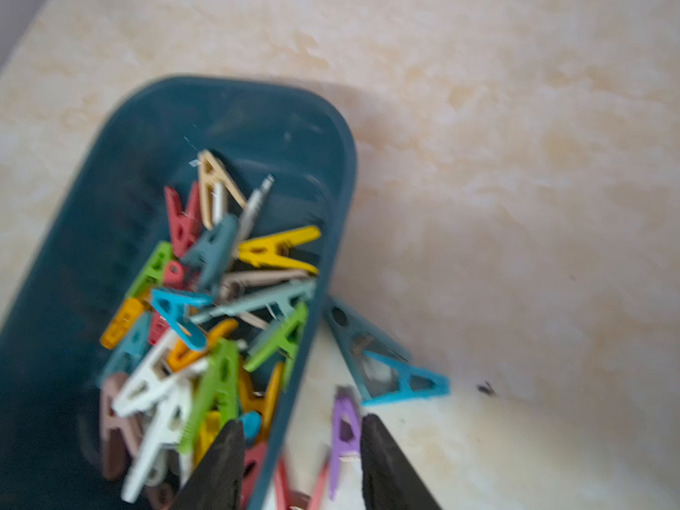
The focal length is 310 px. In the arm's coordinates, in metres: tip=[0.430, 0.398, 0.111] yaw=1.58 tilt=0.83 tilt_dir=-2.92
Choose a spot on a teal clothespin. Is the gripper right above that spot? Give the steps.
Teal clothespin: at (359, 337)
Spot straight below the gripper: (338, 416)
Gap right in the picture: about 0.014 m
Gap up in the picture: about 0.040 m
Picture right, in the arm's axes = (cos(yaw), sin(yaw)) = (cos(1.58), sin(1.58)) = (-0.009, 1.000)
Picture up, in the arm's axes = (-sin(yaw), cos(yaw)) = (-1.000, -0.009)
Move = gap right * picture right + gap up * picture up = 0.014 * (-0.009, 1.000) + 0.040 * (-1.000, -0.009) = (-0.040, 0.014) m
New position = tip + move = (0.430, 0.398) + (-0.040, 0.014) = (0.390, 0.412) m
Length of the move = sqrt((-0.040)^2 + 0.014^2) = 0.042 m
Lined up (within 0.02 m)? 0.042 >= 0.02, so no
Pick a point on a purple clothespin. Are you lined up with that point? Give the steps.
Purple clothespin: at (344, 426)
Spot straight below the gripper: (338, 416)
Gap right in the picture: about 0.003 m
Gap up in the picture: about -0.005 m
Picture right, in the arm's axes = (cos(yaw), sin(yaw)) = (cos(1.58), sin(1.58)) = (-0.009, 1.000)
Picture up, in the arm's axes = (-sin(yaw), cos(yaw)) = (-1.000, -0.009)
Move = gap right * picture right + gap up * picture up = 0.003 * (-0.009, 1.000) + (-0.005) * (-1.000, -0.009) = (0.005, 0.003) m
New position = tip + move = (0.430, 0.398) + (0.005, 0.003) = (0.435, 0.401) m
Length of the move = sqrt(0.005^2 + 0.003^2) = 0.006 m
Lined up (within 0.02 m)? 0.006 < 0.02, so yes
